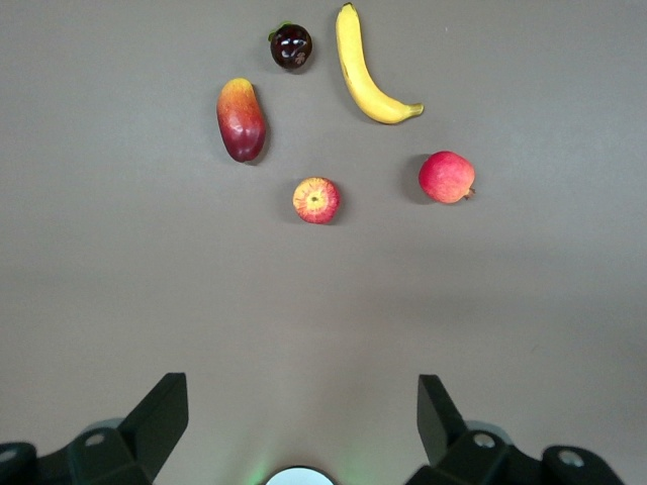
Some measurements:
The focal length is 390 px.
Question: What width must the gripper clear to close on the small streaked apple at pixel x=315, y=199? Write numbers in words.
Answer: seven centimetres

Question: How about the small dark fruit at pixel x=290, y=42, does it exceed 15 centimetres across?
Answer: nope

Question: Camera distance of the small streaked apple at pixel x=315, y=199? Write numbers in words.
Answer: fifty-seven centimetres

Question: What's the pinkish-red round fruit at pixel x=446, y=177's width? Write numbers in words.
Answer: eight centimetres

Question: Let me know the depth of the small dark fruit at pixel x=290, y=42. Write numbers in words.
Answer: fifty-five centimetres

